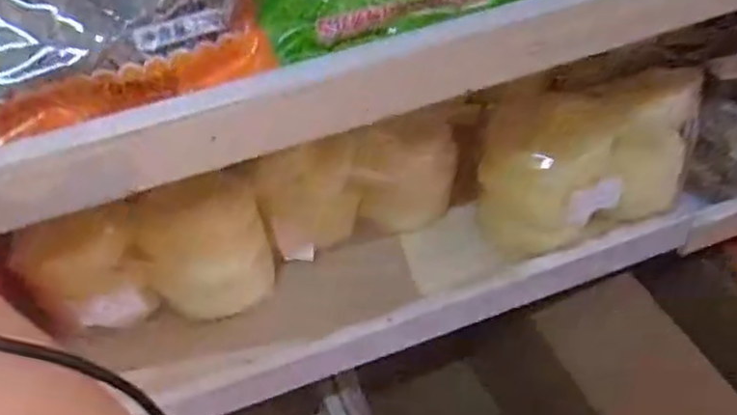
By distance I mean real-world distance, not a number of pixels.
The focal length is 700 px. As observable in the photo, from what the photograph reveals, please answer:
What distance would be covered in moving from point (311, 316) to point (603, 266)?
0.259 m

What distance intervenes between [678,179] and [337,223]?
300 millimetres

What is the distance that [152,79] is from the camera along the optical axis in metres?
0.362

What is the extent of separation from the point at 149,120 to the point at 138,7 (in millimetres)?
58

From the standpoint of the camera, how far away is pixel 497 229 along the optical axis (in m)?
0.649

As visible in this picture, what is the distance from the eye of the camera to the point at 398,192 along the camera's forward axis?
0.609 metres

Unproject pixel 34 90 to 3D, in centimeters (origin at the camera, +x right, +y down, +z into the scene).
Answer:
(-16.6, -5.8, 34.2)

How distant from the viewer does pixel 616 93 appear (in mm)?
573

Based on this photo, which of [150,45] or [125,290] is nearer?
[150,45]

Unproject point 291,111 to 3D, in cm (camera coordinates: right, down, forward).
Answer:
(-4.1, -5.1, 36.9)

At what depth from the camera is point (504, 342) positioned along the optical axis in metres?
0.793

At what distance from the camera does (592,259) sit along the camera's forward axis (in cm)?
60.2

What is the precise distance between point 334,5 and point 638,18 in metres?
0.181

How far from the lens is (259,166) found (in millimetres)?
547

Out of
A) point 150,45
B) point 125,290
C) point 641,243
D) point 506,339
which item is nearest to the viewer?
point 150,45

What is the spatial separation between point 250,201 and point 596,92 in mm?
297

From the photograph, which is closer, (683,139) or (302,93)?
(302,93)

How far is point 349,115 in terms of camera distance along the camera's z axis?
0.382m

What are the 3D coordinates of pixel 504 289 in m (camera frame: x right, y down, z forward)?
(0.114, 0.069, 0.589)

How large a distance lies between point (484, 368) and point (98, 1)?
61.0 cm

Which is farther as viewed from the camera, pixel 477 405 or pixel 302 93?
pixel 477 405

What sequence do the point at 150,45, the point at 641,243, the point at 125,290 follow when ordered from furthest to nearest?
the point at 641,243 > the point at 125,290 > the point at 150,45

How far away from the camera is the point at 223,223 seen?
56.4 centimetres
